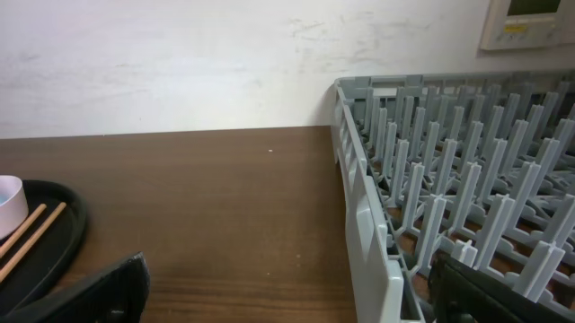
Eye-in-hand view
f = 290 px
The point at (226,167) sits 48.7 centimetres from the camera.
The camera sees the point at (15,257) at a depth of 32.1 centimetres.
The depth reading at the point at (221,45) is 54.4 centimetres.
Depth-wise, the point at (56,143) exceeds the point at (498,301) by 55.8 centimetres.
